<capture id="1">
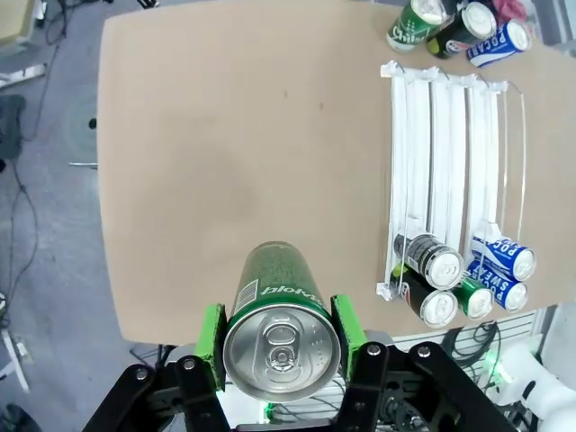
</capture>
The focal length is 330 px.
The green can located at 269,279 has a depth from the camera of one hundred fifty-seven millimetres.
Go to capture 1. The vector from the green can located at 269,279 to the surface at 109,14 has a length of one thousand six hundred ninety millimetres.
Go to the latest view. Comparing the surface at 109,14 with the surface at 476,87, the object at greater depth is the surface at 109,14.
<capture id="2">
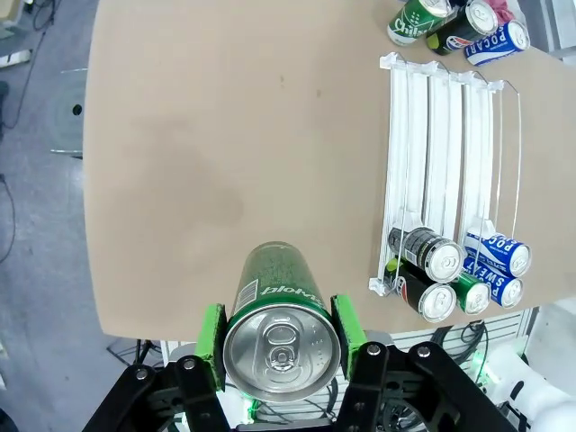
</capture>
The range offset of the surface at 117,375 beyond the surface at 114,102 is nine hundred ninety-six millimetres.
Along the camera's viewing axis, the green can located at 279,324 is one hundred twenty-one millimetres out.
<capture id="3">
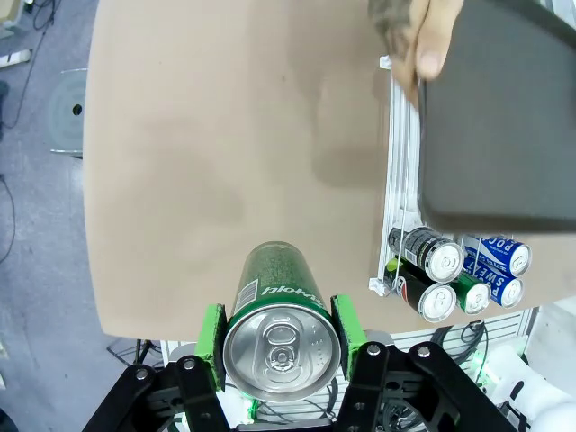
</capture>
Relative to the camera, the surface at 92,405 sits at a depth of one thousand four hundred forty-eight millimetres.
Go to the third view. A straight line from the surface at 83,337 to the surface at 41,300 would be two hundred ninety-seven millimetres long.
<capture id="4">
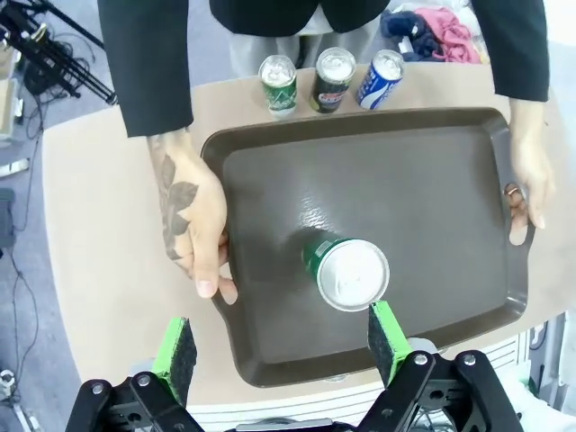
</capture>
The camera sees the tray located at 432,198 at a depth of three hundred sixty-eight millimetres.
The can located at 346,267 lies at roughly two hundred twenty-four millimetres from the camera.
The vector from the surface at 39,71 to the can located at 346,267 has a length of two thousand fifty millimetres.
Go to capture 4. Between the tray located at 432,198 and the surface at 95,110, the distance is one thousand six hundred sixty-three millimetres.
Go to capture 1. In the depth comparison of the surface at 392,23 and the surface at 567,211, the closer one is the surface at 392,23.
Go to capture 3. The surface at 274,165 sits four hundred seventy-eight millimetres from the camera.
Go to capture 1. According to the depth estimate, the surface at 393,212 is five hundred nine millimetres from the camera.
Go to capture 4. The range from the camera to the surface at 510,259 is three hundred seventy-three millimetres.
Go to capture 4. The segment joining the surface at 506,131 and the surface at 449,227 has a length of one hundred fifty-nine millimetres.
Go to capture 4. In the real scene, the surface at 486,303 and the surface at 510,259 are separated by seventy millimetres, point to point.
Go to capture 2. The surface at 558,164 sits five hundred thirty-nine millimetres from the camera.
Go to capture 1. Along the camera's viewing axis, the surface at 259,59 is four hundred sixty-three millimetres out.
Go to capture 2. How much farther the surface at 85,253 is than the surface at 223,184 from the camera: eight hundred thirty-two millimetres.
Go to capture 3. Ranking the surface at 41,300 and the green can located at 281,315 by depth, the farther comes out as the surface at 41,300.
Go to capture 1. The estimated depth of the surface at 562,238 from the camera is five hundred forty-seven millimetres.
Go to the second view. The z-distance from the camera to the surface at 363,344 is one hundred seven millimetres.
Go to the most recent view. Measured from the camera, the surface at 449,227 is three hundred sixty-nine millimetres away.
